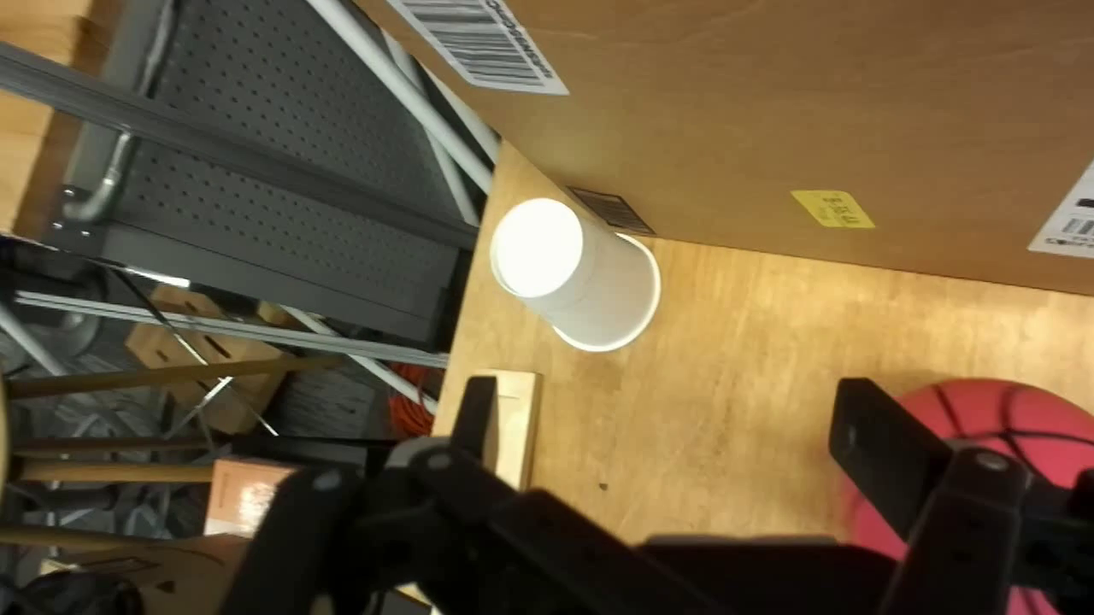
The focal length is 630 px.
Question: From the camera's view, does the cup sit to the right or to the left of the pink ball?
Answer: Left.

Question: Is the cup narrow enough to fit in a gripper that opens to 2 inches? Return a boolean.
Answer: False

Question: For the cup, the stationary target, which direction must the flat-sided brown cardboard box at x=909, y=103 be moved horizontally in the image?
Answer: Left.

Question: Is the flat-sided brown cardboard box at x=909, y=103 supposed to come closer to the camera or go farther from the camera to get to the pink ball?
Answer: Farther.

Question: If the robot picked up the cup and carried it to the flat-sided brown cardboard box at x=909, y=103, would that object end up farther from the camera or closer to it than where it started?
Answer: Closer.

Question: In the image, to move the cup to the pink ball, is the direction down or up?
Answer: Down.

